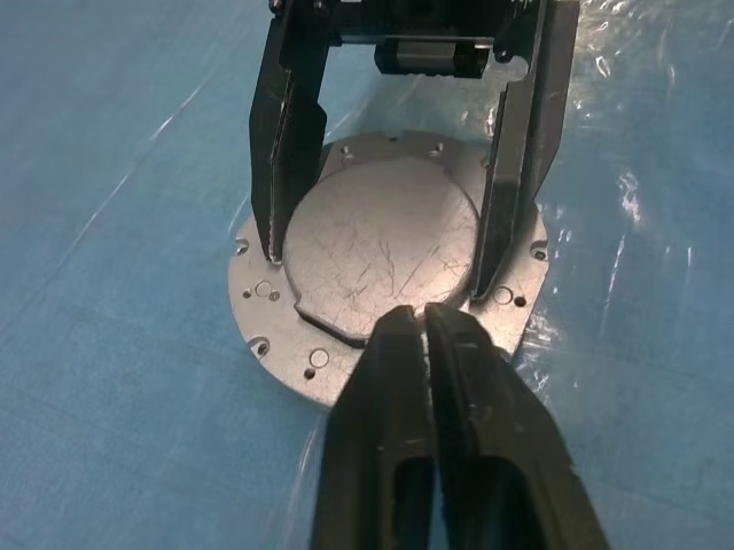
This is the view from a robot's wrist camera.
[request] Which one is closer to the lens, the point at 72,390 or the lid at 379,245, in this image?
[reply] the lid at 379,245
